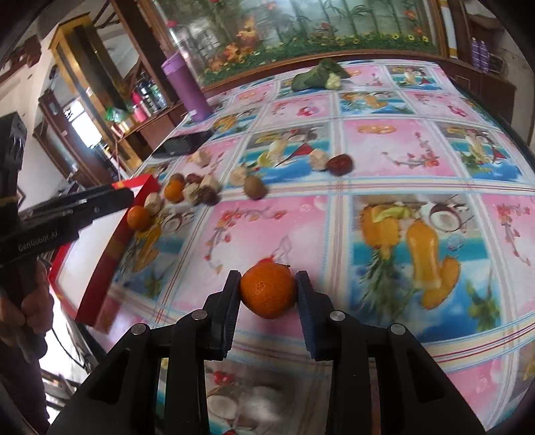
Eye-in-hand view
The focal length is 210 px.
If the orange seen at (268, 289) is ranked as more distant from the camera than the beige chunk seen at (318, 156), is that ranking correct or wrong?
Wrong.
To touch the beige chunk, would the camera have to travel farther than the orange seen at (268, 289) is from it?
Yes.
